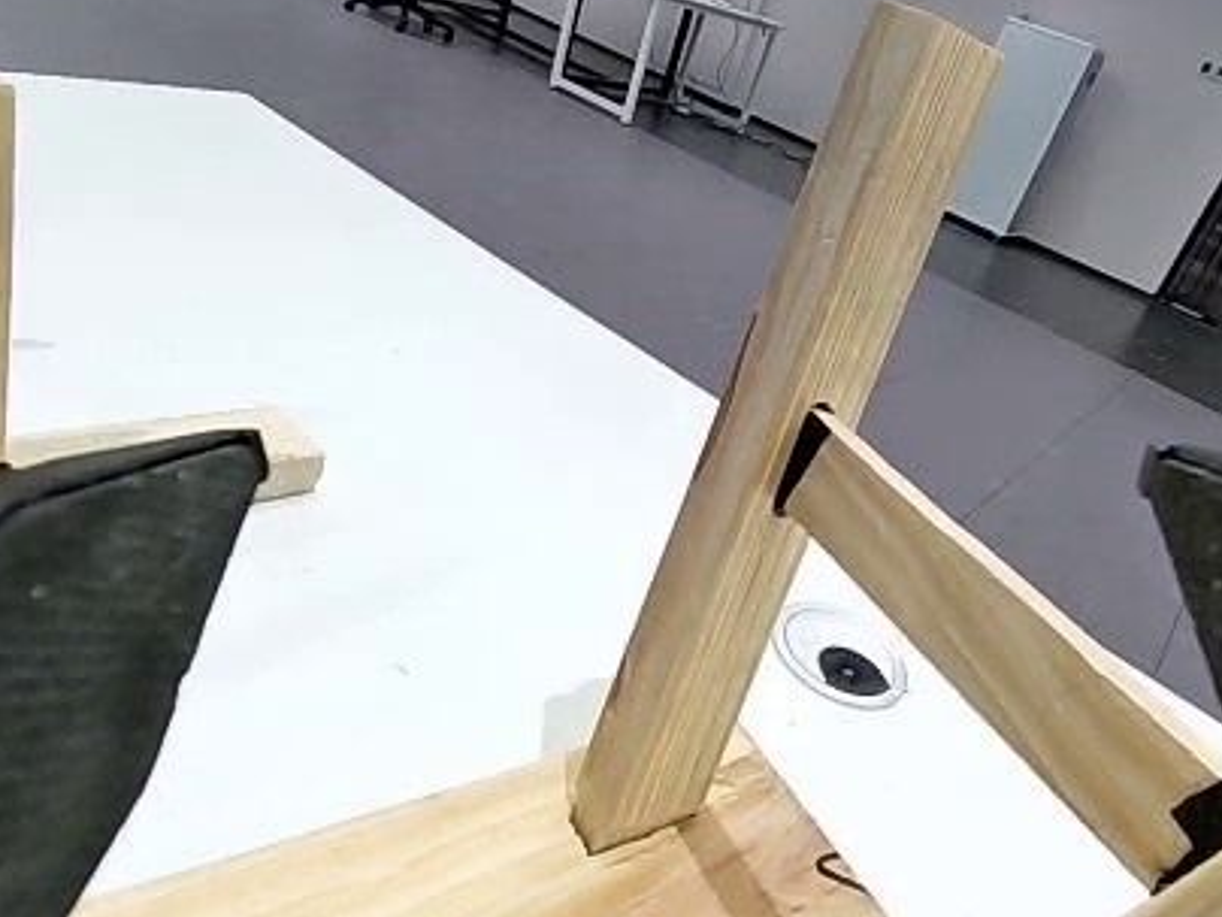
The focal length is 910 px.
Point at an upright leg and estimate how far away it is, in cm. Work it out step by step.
Position in the image: (784, 425)
Opposite edges: (628, 841), (942, 18)
Span in pixels = sqrt((942 - 628)**2 + (841 - 18)**2) = 881 px
True span ~ 21.2 cm
Depth = focal length * true span / span in pixels = 910 * 21.2 / 881 = 21.9 cm
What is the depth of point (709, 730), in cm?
24.2
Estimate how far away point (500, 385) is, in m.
0.483
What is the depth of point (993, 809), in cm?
32.5
